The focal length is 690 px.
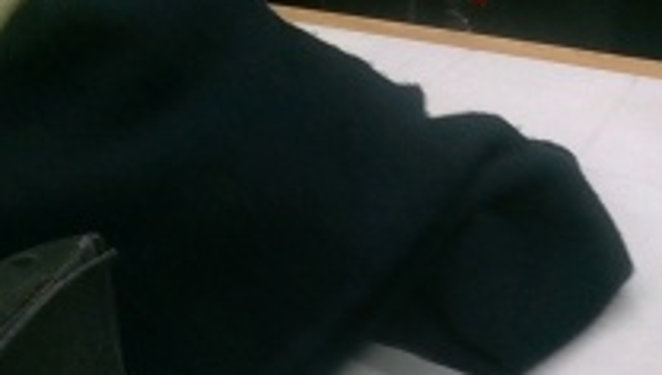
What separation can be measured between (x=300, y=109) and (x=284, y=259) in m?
0.04

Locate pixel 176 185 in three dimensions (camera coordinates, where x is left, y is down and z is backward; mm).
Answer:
(37, 0, -173)

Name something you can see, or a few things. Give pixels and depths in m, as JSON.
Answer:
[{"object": "garment", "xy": [192, 204], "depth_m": 0.175}]

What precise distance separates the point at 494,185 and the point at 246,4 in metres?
0.09

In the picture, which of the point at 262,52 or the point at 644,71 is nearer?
the point at 262,52

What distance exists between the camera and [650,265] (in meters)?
0.27

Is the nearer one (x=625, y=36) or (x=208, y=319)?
(x=208, y=319)

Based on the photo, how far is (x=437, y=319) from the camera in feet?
0.73

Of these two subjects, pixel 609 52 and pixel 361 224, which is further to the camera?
pixel 609 52

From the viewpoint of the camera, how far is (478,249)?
0.22m

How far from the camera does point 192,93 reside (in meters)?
0.18

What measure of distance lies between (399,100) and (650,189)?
0.17m

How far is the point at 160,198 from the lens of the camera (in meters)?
0.17

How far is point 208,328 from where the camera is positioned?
18.2 cm

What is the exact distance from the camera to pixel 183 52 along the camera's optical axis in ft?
0.59

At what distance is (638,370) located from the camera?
0.22m

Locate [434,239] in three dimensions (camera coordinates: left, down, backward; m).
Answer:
(-0.032, 0.016, -0.213)

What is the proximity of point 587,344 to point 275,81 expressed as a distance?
0.14m
